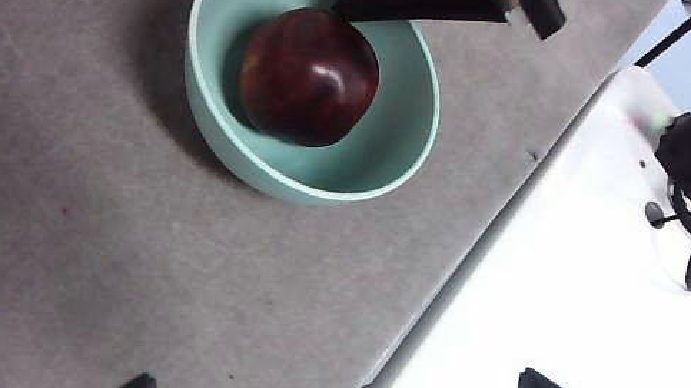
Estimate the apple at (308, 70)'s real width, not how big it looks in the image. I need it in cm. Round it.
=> 6
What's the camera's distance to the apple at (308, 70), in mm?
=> 274
